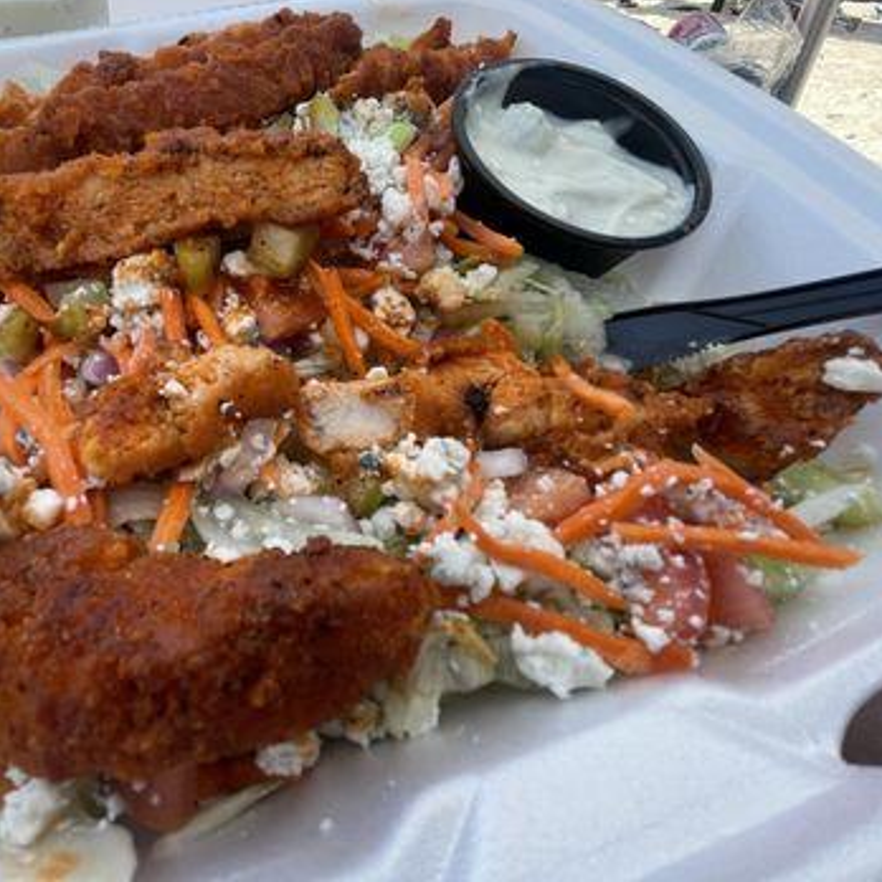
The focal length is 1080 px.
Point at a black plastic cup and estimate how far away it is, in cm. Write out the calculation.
Location: (576, 107)
Endpoints: (452, 117), (708, 206)
Size in pixels = sqrt((708 - 452)**2 + (206 - 117)**2) = 271 px
True size ~ 6.9 cm
Distance from the camera = focal length * true size / size in pixels = 1080 * 6.9 / 271 = 27.5 cm
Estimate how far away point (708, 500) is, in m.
0.20
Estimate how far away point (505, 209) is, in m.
0.26
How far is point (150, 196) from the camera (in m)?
0.23
